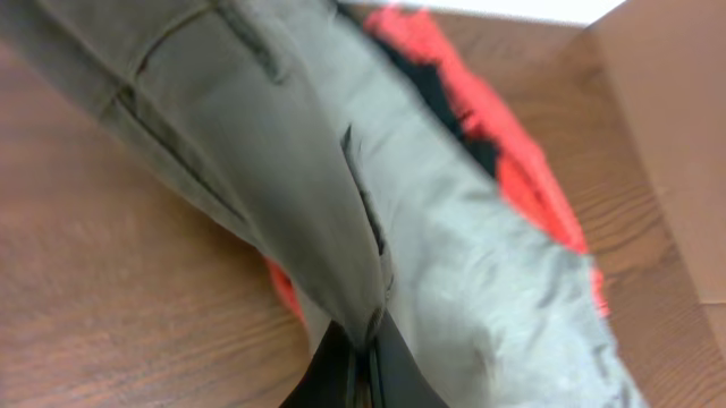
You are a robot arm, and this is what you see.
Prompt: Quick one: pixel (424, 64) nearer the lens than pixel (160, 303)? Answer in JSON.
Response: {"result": false}

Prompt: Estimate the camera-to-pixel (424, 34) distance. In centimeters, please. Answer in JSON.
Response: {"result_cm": 36.1}

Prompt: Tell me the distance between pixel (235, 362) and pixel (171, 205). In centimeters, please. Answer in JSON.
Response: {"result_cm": 10.7}

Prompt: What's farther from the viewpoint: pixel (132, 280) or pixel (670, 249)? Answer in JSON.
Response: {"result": "pixel (670, 249)"}

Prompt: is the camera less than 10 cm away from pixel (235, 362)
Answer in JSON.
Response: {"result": false}

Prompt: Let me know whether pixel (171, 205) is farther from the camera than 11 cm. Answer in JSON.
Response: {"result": true}

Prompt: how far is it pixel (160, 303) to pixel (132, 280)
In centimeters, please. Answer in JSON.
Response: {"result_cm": 2.1}

